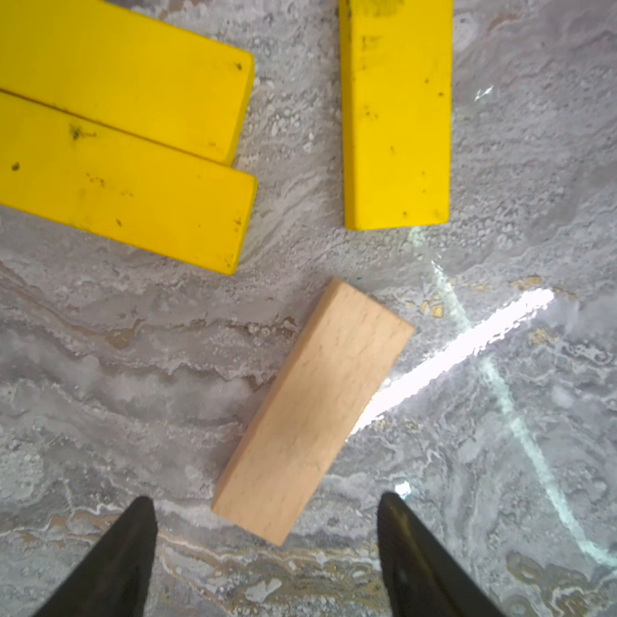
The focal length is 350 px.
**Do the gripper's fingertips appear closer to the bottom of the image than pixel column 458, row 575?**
No.

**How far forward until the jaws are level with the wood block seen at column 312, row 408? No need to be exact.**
3cm more.

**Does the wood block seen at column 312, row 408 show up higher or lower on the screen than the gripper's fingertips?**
In the image, the wood block seen at column 312, row 408 appears higher than the gripper's fingertips.

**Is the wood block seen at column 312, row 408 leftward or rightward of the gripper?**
Right for the wood block seen at column 312, row 408.

